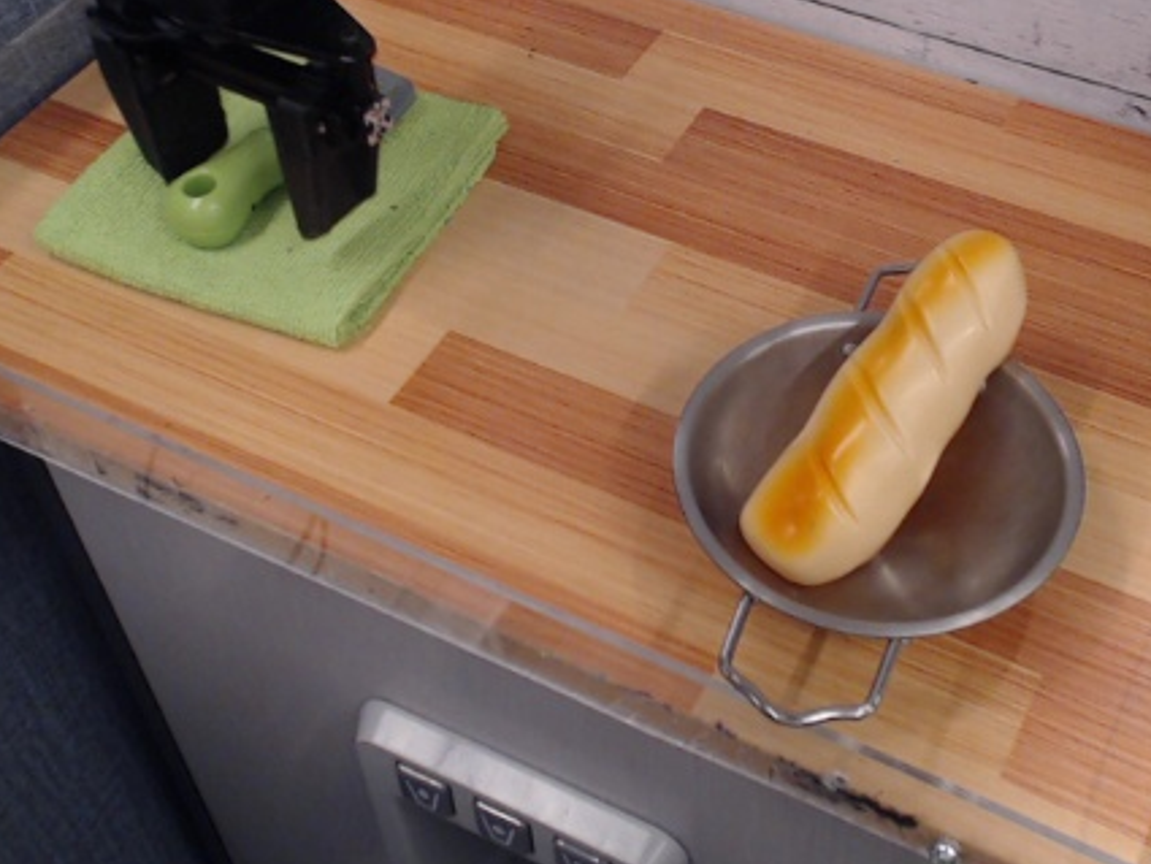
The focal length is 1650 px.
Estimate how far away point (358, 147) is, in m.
0.460
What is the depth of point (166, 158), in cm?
47.8
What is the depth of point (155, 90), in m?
0.465
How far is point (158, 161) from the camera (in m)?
0.477
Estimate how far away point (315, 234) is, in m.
0.457
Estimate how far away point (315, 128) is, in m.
0.427
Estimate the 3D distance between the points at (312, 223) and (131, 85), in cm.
6.4
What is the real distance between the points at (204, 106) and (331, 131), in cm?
7.3
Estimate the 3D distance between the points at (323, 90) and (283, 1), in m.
0.028
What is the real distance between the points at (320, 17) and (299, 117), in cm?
2.7
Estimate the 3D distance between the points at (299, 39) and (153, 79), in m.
0.068
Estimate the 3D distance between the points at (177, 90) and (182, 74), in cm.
0.6
